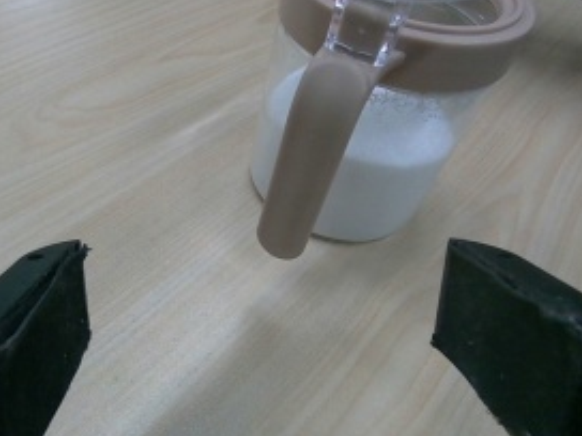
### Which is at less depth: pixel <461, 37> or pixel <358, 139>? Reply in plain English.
Pixel <461, 37>, by the look of it.

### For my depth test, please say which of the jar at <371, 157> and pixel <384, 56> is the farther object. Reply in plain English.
The jar at <371, 157> is the farther one.

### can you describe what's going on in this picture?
a clear container with a beige rim and handle sits on a light tabletop, partly filled with something white. two dark gripper fingers reach in from the left and right edges, open and not holding anything.

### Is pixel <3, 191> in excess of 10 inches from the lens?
No

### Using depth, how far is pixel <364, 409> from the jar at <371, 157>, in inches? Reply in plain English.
Estimated: 3.3 inches.

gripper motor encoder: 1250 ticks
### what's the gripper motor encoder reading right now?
it's at 1250 ticks

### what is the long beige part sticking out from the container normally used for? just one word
holding

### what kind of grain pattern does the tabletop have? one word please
wood

